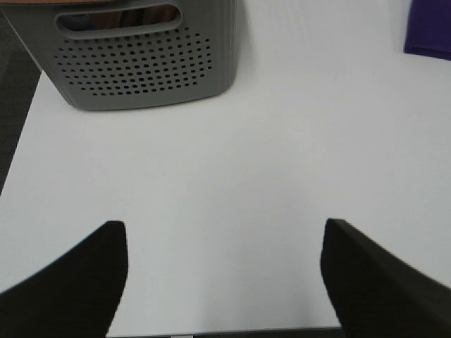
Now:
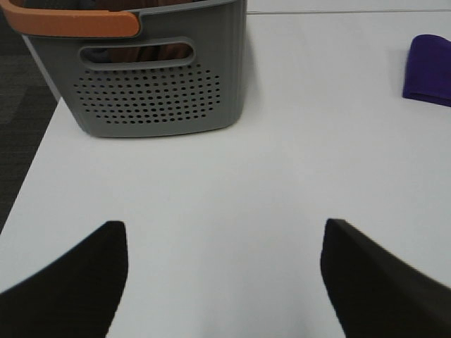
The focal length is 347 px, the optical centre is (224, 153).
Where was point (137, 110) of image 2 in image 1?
[123, 81]
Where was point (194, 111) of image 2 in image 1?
[185, 79]
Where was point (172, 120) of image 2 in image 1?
[162, 89]
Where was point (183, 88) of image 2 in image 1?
[171, 54]
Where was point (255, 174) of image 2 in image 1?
[252, 143]
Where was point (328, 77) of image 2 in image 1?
[325, 34]
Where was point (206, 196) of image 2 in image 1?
[203, 167]
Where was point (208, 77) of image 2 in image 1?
[197, 41]
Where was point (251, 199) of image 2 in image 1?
[248, 169]
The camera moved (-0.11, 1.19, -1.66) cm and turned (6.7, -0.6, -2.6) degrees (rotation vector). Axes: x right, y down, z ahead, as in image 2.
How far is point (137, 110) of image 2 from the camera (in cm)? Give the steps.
Same point in image 1: (123, 81)
Lens distortion: small
With the camera's turn undone = (123, 81) rotated by (-6.7, 0.6, 2.6) degrees = (131, 118)
Parallax in y = 118 - 110 = 8 px, too small to triangulate
Depth by eye ≈ 43.7 cm
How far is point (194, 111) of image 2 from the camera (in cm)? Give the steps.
Same point in image 1: (185, 79)
Lens distortion: small
With the camera's turn undone = (185, 79) rotated by (-6.7, 0.6, 2.6) degrees = (192, 119)
Parallax in y = 119 - 111 = 8 px, too small to triangulate
Depth by eye ≈ 45.1 cm
